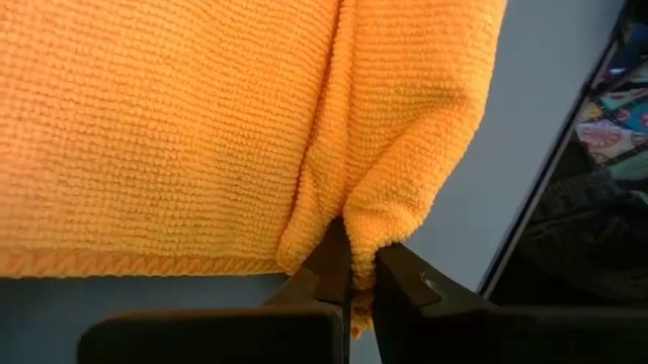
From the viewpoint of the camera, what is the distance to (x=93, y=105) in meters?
0.07

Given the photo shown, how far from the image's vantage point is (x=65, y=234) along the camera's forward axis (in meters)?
0.07

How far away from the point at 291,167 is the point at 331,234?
2.4 centimetres

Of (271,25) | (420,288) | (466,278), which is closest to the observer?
(420,288)

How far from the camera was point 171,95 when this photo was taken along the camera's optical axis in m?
0.08

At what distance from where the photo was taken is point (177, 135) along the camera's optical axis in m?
0.08

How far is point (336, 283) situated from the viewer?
0.07 metres

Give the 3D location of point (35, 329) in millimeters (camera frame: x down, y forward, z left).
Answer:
(34, 76, 68)

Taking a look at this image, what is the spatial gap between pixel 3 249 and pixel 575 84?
259 millimetres

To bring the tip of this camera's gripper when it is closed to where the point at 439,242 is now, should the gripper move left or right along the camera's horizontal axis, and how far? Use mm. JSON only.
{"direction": "right", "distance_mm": 41}

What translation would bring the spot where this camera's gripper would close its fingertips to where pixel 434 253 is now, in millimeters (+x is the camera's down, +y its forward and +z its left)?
(12, 37, -38)

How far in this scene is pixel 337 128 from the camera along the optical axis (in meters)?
0.10

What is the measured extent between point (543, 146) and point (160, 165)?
0.642ft

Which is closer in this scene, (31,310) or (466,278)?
(31,310)

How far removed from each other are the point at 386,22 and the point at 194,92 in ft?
0.18

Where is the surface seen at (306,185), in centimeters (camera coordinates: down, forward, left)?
(0.0, 10.3, 0.6)

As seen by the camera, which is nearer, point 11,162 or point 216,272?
point 11,162

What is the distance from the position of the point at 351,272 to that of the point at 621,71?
0.860 feet

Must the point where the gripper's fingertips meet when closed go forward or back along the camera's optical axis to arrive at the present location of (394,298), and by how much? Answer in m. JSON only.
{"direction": "back", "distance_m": 0.041}

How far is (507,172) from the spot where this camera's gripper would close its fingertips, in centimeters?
10.6

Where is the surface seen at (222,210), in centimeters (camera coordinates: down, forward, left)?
(0.7, 9.3, 3.0)

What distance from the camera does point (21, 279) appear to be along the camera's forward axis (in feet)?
0.24

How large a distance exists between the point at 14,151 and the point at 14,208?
12 millimetres

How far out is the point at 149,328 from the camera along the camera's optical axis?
0.04 metres

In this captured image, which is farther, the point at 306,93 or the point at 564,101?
the point at 564,101

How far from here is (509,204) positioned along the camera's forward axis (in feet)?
0.58

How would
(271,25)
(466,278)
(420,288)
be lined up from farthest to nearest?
(466,278) → (271,25) → (420,288)
